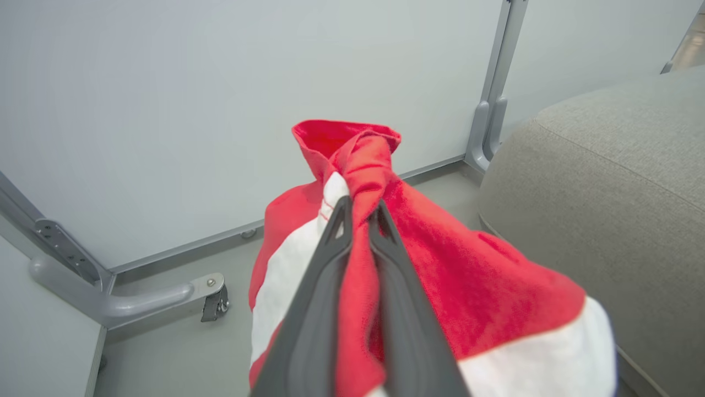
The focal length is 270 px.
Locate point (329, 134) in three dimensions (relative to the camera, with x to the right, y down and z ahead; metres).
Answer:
(-0.014, -0.033, 0.156)

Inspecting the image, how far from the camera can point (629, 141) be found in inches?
13.34

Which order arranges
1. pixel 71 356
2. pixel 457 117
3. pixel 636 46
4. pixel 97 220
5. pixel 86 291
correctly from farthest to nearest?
pixel 636 46, pixel 457 117, pixel 97 220, pixel 86 291, pixel 71 356

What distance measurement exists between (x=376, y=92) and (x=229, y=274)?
0.51 metres

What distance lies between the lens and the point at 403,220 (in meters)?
0.10

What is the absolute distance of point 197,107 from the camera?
434mm

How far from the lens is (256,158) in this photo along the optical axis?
52.8 cm

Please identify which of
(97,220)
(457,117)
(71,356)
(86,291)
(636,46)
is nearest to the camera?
(71,356)

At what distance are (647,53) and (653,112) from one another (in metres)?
0.86

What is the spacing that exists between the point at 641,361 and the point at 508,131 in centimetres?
63.2

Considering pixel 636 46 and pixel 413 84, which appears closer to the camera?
pixel 413 84

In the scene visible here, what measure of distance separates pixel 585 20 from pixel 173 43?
37.05 inches

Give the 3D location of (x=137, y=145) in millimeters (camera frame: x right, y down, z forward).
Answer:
(-349, -73, 427)

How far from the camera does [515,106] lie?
75.6 cm

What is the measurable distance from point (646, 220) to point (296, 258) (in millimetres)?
410

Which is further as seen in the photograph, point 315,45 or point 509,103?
point 509,103

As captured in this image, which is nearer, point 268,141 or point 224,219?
point 268,141

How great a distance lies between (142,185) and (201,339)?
0.30 meters

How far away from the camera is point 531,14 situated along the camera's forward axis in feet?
1.96

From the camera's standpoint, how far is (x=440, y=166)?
0.77 meters

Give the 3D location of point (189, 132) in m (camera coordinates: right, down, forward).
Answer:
(-0.275, -0.100, 0.450)

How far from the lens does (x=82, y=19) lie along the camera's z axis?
1.035 feet

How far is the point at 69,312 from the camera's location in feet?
1.25
